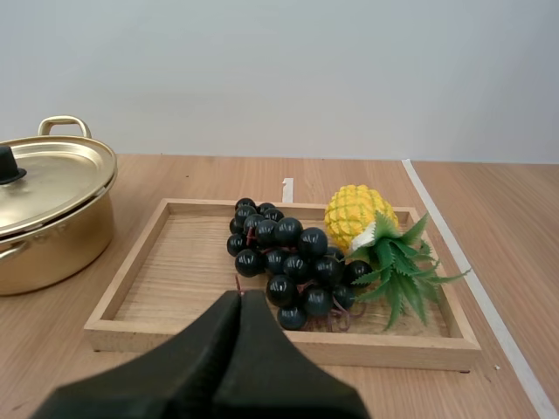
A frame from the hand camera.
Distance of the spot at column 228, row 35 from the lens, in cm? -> 39.2
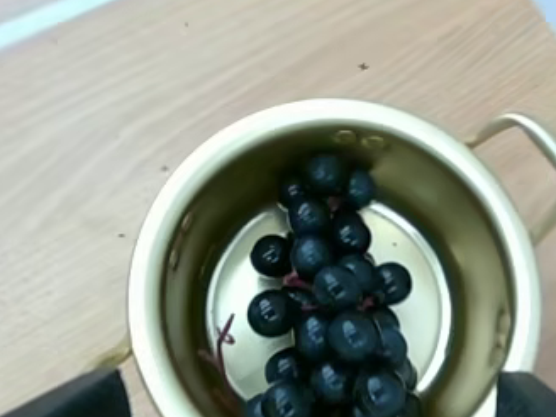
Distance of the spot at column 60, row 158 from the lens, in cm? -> 35.2
